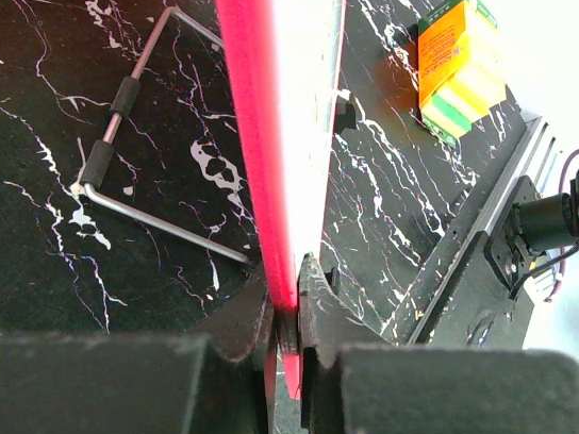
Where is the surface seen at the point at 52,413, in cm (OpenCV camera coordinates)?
(-1.8, 1.5, 3.1)

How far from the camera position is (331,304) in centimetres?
10.2

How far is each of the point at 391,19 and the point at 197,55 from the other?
290mm

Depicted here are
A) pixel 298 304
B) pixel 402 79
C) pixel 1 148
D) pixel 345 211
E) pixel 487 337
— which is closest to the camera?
pixel 298 304

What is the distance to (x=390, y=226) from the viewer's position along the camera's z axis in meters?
0.377

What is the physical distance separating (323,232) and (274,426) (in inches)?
5.48

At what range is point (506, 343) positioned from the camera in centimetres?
43.6

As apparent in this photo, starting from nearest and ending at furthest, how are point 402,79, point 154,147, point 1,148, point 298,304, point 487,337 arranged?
point 298,304, point 1,148, point 154,147, point 487,337, point 402,79

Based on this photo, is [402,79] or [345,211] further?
[402,79]

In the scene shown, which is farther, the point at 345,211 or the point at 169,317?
the point at 345,211

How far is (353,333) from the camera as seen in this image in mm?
84

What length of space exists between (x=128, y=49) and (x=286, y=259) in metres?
0.232

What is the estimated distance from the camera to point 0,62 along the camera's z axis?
0.700 ft

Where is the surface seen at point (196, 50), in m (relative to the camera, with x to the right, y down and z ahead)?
(-0.066, -0.119, 0.293)

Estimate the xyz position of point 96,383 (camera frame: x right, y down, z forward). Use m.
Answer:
(-0.015, 0.013, 0.032)

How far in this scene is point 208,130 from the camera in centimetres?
28.1

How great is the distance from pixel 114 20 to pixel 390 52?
306 mm

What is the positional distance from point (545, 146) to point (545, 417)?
777mm

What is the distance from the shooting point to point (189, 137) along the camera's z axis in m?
0.271

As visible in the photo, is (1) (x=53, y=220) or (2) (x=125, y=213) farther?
(2) (x=125, y=213)

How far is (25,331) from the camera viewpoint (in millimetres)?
190

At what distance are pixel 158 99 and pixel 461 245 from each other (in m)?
0.349

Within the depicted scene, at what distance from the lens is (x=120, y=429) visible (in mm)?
34
